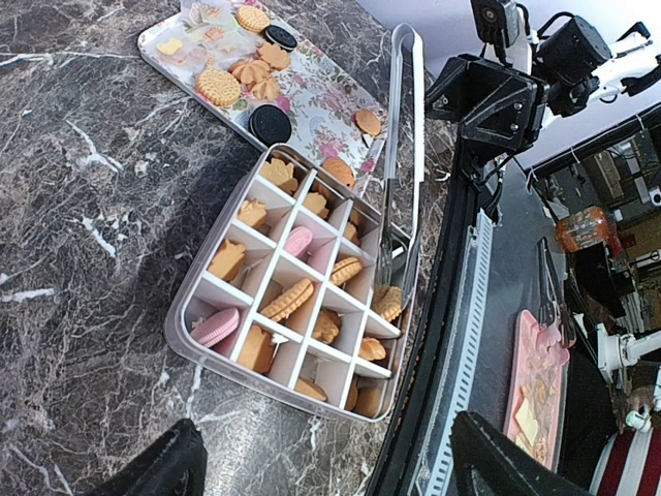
Operator: Based on the photo, which is farther from the gripper's fingertips: the orange cookie seen at (228, 260) or the flower-patterned tray seen at (320, 98)?
Robot: the flower-patterned tray
Operator: if the gripper stays where it is, does the brown cookie seen at (347, 268) have to go left to line up with it?
Robot: yes
Operator: When the flower-patterned tray seen at (320, 98) is moved over to the grey divided box seen at (334, 366), does it end up farther from the camera or closer to it?
Robot: closer
Operator: Pretend the robot grabs the orange cookie seen at (228, 260) and brings it to the grey divided box seen at (334, 366). Does the gripper carry it left or right in the frame?
Robot: right
Operator: relative to the flower-patterned tray seen at (320, 98), is the grey divided box seen at (334, 366) down or up in the photo
Robot: down
